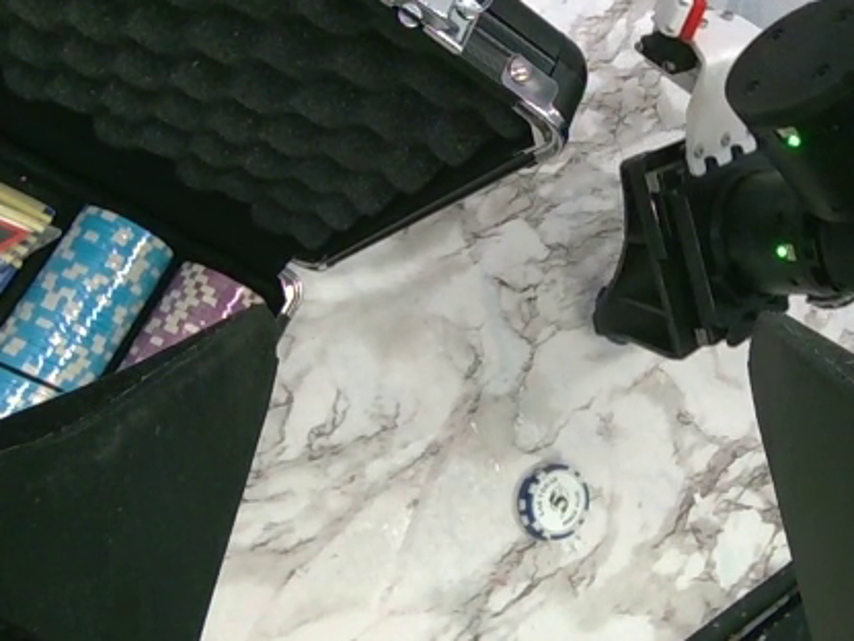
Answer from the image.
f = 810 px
hmm, the case located at [159, 17]... left of my hand or right? Answer in a sentence. Answer: Aligning the TCP with the case located at [159, 17] requires a shift to the left.
does the blue-white chip located at [555, 494] fall within 54 centimetres of gripper tips
True or false? Answer: True.
How far ahead of your fingertips is the case located at [159, 17], counting only the way the gripper faces, in centimeters? Answer in a sentence. Answer: The case located at [159, 17] lies ahead of the gripper tips, along the gripper axis, by 11.8 centimetres.
